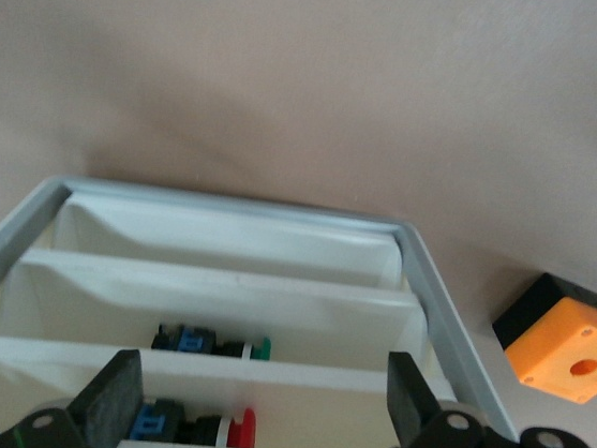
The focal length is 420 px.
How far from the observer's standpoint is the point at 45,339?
10.89 inches

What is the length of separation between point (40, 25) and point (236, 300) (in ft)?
0.712

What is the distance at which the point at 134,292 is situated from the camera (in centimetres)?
26.3

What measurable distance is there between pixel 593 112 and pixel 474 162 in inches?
3.29

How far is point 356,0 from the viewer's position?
9.90 inches

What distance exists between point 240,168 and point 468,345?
7.69 inches

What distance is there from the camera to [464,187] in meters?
0.323

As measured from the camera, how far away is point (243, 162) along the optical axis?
0.312m

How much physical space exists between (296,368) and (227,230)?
5.42 inches

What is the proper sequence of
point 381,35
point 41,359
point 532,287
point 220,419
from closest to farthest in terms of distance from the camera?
point 41,359 < point 220,419 < point 381,35 < point 532,287

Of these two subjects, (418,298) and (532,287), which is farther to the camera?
(532,287)

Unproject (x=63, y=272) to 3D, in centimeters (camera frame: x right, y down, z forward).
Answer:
(-14.3, 3.0, 24.9)

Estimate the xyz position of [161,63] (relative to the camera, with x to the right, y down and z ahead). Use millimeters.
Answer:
(-92, -107, 273)

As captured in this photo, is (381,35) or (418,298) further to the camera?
(418,298)

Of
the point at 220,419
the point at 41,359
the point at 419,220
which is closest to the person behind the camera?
the point at 41,359

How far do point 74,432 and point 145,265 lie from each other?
161 mm

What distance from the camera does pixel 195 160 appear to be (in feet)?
1.021

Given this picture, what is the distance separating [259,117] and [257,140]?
0.71 inches

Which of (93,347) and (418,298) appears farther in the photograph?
(418,298)

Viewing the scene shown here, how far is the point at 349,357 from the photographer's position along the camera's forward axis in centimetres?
29.6

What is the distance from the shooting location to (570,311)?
333 mm

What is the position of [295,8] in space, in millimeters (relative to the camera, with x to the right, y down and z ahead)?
(-2, -134, 254)

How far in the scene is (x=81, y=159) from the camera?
12.25 inches
